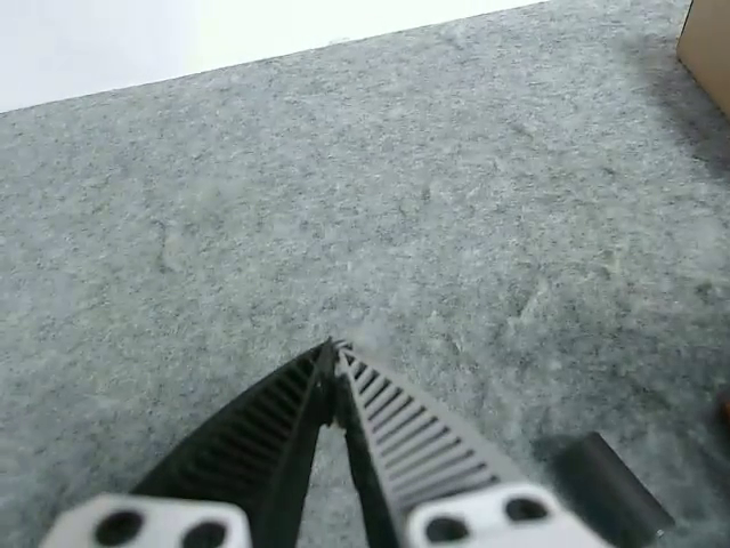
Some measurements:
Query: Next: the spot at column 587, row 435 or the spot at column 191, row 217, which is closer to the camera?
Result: spot at column 587, row 435
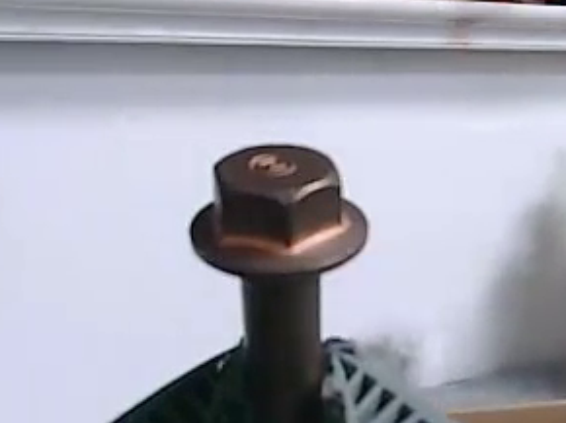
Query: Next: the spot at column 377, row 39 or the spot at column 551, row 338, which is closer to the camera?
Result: spot at column 377, row 39
